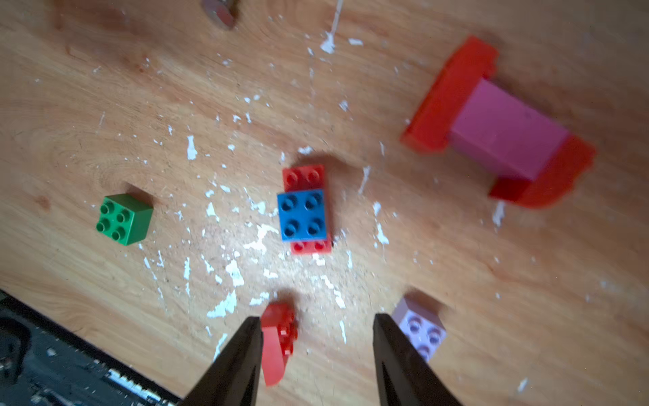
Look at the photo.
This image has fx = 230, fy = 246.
Question: From the wrist camera, does the lilac brick seen at column 419, row 326 show up left or right of the gripper?
Answer: right

Question: Operator question: how far should I jog the arm left/right and up/down to center on the blue brick seen at column 304, row 215?
Answer: left by 10 mm, up by 10 mm

Question: to reach the longer red brick seen at column 304, row 175 the gripper should move how much each direction in its frame
Answer: left by 11 mm, up by 27 mm, forward by 94 mm

Question: If I wanted my jaws lined up with the sloped red brick seen at column 278, row 337, how far would I slide sideways?
Answer: left by 32 mm

Question: Give the up/down error between the gripper's forward axis and the sloped red brick seen at column 278, row 337, measured in the wrist camera view.
Answer: down by 81 mm

Question: How far is the lilac brick seen at column 419, row 326 in front of your fingers, counting only the direction they point?
Answer: around 51 mm

Question: Along the tool's pointing axis, how far past the tip is the blue brick seen at column 304, row 215?
Answer: around 70 mm

Question: Distance from the jaw tips to the sloped red brick seen at column 278, row 337 along the approach axis?
Answer: around 50 mm

